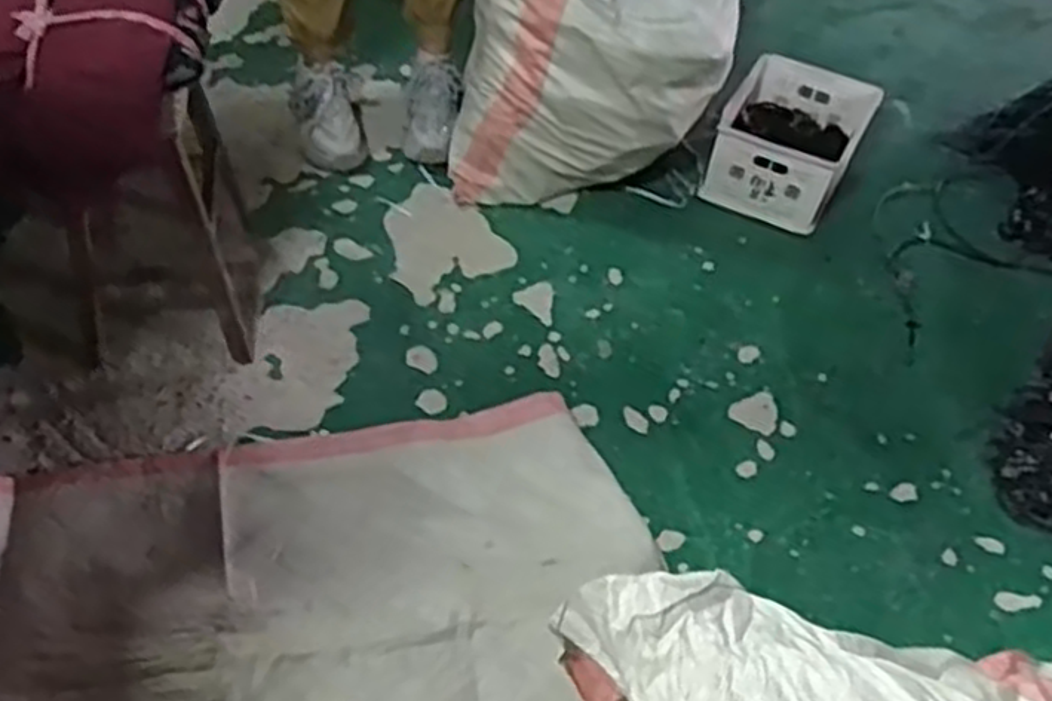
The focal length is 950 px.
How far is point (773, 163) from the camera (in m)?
1.661
